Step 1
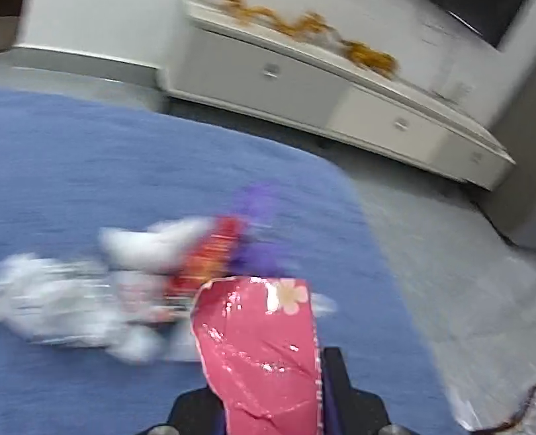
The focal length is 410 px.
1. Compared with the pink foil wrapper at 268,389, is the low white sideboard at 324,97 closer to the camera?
no
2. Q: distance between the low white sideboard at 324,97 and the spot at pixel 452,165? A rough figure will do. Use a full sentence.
Measured point to point, the low white sideboard at 324,97 and the spot at pixel 452,165 are 85 cm apart.
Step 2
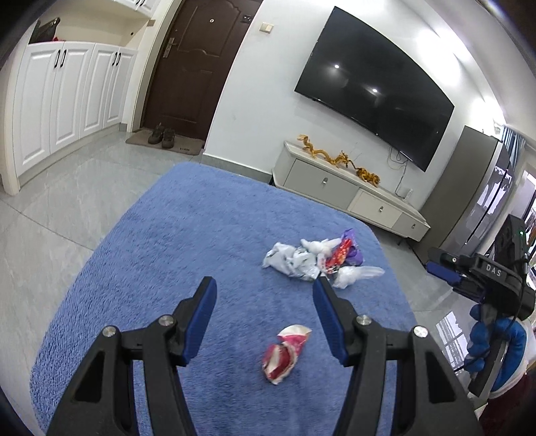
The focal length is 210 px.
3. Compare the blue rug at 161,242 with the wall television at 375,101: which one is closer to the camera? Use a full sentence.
Depth-wise, of the blue rug at 161,242 and the wall television at 375,101, the nearer is the blue rug.
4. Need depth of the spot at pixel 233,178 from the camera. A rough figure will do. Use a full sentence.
The spot at pixel 233,178 appears at a camera distance of 51 cm.
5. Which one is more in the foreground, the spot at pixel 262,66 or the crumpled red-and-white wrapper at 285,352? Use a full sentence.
Between the spot at pixel 262,66 and the crumpled red-and-white wrapper at 285,352, the one closer to the camera is the crumpled red-and-white wrapper at 285,352.
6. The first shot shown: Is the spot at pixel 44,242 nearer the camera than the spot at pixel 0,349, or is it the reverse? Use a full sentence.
Of the spot at pixel 44,242 and the spot at pixel 0,349, the camera is closer to the spot at pixel 0,349.
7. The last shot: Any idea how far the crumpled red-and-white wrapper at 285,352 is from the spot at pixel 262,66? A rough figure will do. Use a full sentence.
Going straight from the crumpled red-and-white wrapper at 285,352 to the spot at pixel 262,66 covers 167 cm.
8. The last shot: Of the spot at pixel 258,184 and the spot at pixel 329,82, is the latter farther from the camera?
yes
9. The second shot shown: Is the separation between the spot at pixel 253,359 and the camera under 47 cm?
yes
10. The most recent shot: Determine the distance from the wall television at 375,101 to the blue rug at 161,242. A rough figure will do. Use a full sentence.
As the crow flies, the wall television at 375,101 to the blue rug at 161,242 is 178 cm.
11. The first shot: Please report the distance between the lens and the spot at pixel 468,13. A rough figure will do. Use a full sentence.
The spot at pixel 468,13 has a depth from the camera of 155 cm.
